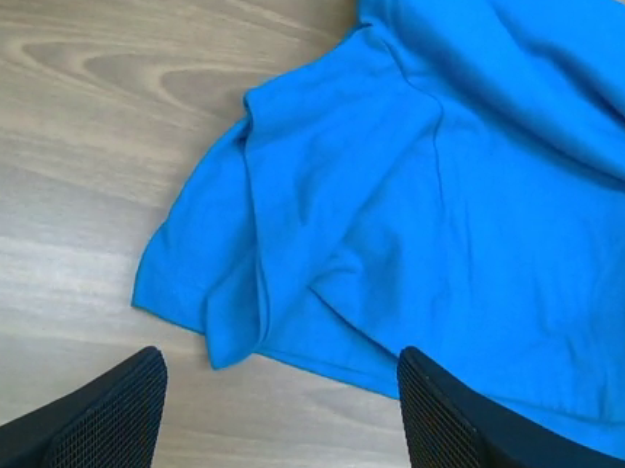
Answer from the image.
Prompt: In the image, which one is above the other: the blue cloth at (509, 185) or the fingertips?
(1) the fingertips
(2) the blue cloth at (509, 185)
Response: 2

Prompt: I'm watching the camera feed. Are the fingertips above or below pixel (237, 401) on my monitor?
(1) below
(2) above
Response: 2

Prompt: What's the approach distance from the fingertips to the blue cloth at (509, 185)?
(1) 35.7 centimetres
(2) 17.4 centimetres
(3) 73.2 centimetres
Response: 2

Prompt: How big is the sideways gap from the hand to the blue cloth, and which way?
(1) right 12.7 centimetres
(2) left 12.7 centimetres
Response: 1

